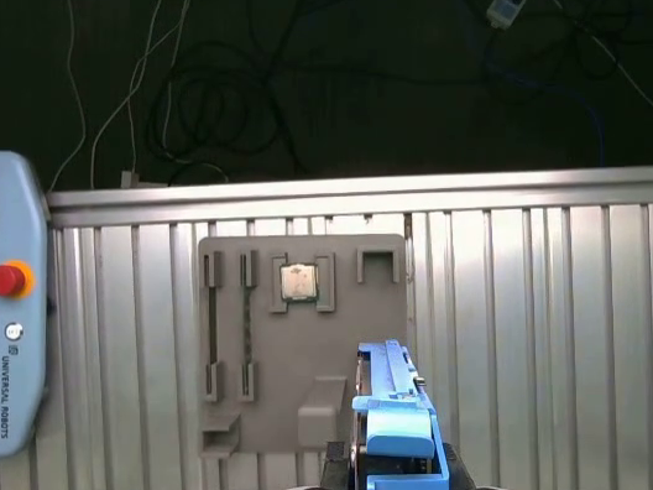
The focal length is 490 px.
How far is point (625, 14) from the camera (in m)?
1.286
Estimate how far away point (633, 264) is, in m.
0.489
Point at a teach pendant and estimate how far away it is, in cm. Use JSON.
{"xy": [14, 378], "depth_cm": 46.4}
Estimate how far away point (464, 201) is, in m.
0.490
